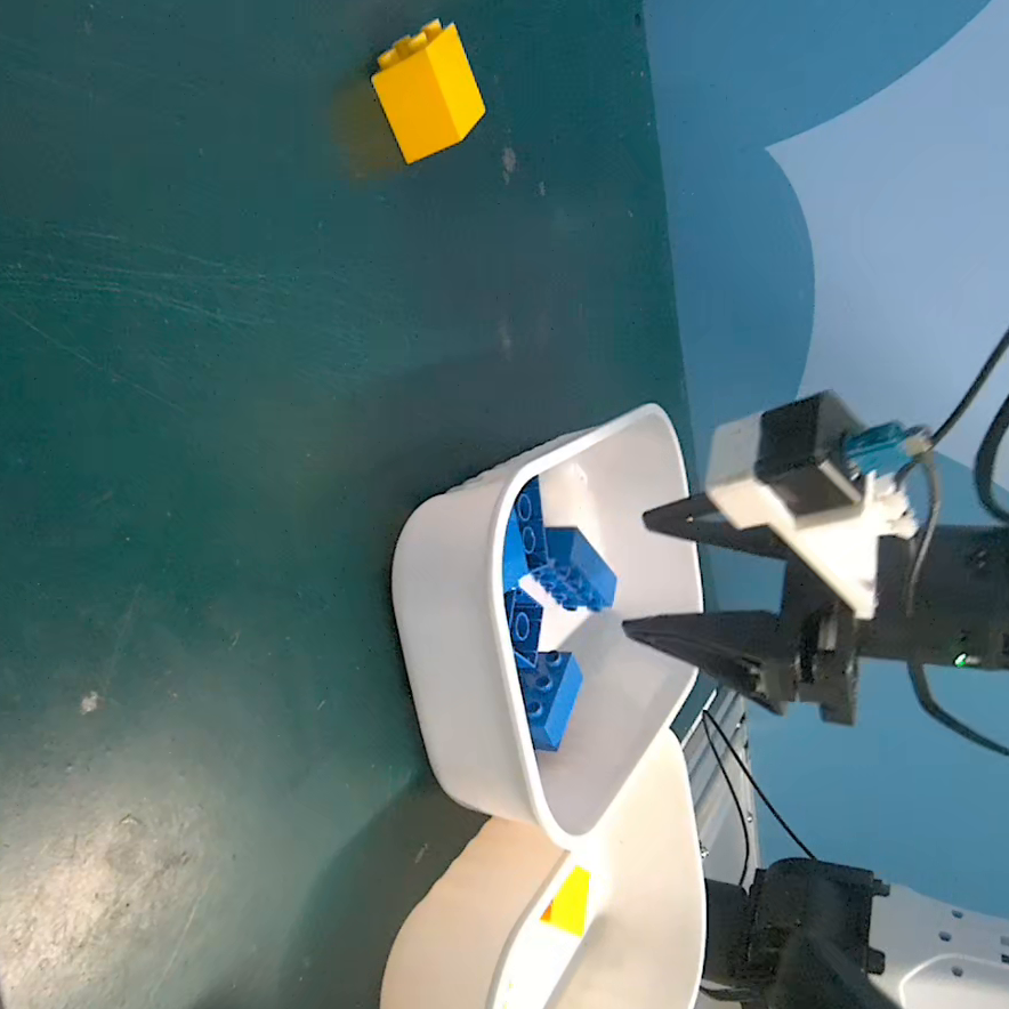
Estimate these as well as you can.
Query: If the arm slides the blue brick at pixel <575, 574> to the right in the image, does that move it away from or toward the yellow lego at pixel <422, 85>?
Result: away from
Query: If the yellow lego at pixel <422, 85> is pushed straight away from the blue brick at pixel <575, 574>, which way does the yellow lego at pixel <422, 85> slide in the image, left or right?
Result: left
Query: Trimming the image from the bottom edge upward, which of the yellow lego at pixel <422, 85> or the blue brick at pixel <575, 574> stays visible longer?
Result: the yellow lego
